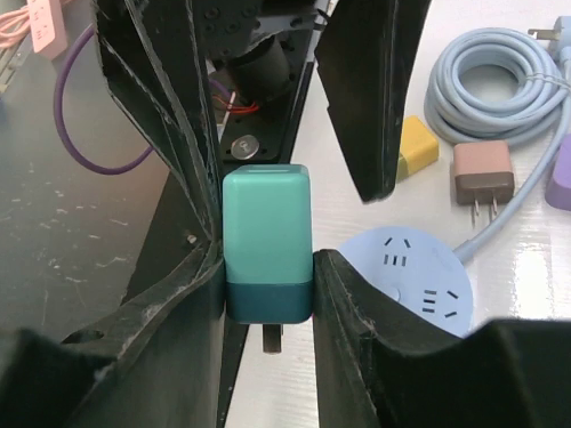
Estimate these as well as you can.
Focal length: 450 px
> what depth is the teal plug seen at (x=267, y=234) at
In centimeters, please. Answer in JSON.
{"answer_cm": 12.9}
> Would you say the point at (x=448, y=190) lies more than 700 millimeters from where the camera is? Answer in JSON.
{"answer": false}
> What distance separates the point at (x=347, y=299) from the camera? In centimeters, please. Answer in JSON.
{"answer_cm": 9.5}
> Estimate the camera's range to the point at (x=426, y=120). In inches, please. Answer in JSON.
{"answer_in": 15.8}
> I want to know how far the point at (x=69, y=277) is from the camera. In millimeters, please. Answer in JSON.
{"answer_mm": 452}
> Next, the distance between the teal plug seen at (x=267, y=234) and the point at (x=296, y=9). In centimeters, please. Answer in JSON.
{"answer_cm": 10.8}
